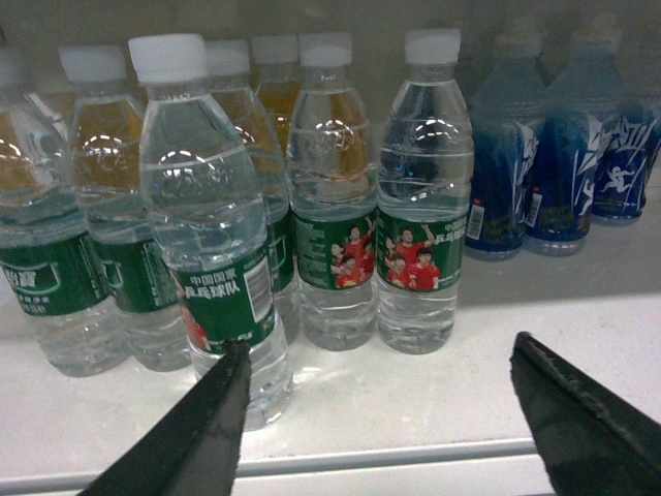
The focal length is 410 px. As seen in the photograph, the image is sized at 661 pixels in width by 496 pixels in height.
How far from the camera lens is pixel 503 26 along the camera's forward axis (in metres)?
0.402

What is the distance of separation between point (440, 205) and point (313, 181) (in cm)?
8.3

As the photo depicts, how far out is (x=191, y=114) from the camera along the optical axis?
18.6cm

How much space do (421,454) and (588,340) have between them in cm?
17.9

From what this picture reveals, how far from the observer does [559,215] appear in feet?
1.411

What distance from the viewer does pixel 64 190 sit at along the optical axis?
0.842 feet

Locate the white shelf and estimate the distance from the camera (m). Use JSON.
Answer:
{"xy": [413, 424], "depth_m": 0.272}

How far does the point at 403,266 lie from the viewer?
286 millimetres

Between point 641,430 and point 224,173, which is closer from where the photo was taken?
point 641,430

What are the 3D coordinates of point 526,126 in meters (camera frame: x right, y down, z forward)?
(0.170, -0.122, 0.378)

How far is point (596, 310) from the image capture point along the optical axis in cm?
37.0

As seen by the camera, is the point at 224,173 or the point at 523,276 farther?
the point at 523,276

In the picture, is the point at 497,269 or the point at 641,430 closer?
the point at 641,430

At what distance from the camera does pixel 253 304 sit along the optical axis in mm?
223

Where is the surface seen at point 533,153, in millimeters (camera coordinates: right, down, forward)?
(188, -103, 403)

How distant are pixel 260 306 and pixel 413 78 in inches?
6.32

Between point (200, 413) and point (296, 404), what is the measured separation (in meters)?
0.229

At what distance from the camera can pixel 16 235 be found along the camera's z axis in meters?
0.254
